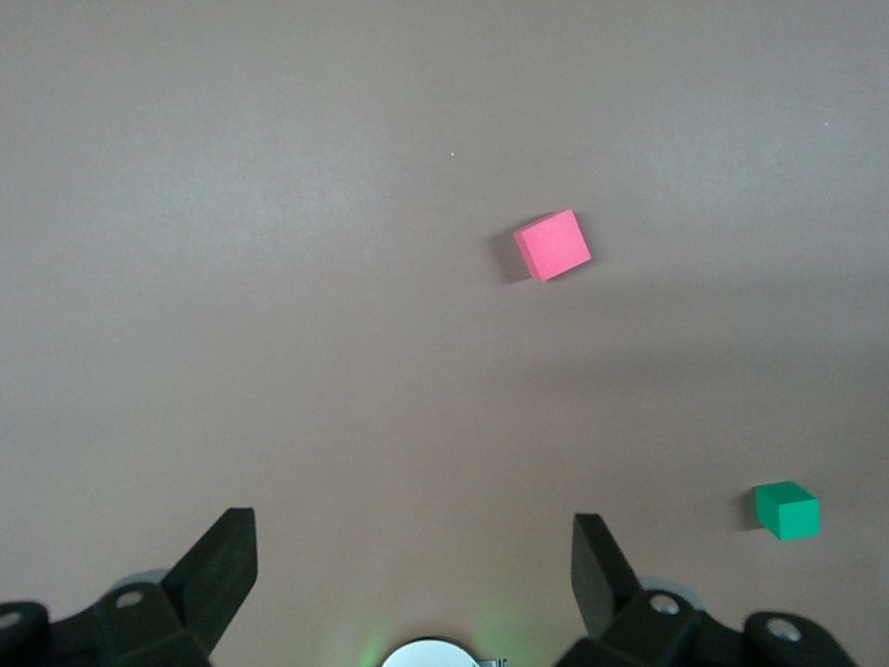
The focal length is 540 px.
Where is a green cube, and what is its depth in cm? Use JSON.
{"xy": [788, 510], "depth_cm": 65.6}
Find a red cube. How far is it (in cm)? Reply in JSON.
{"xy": [554, 246], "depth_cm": 57.9}
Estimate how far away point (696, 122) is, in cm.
61.5
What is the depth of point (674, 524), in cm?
71.0
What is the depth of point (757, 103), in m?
0.612
